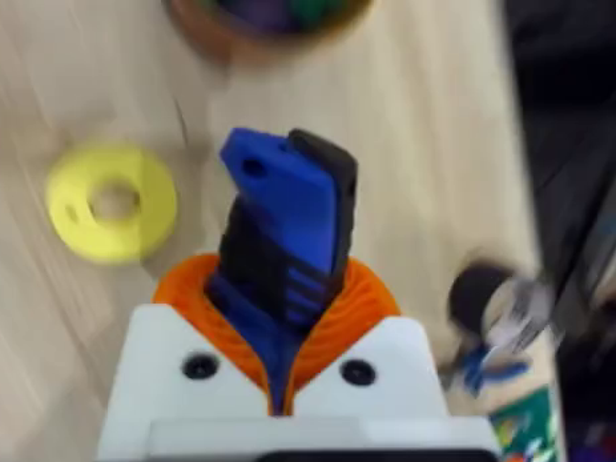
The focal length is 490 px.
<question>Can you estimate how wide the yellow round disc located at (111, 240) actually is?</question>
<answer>8.9 cm</answer>
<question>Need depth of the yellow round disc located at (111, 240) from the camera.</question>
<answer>35.7 cm</answer>
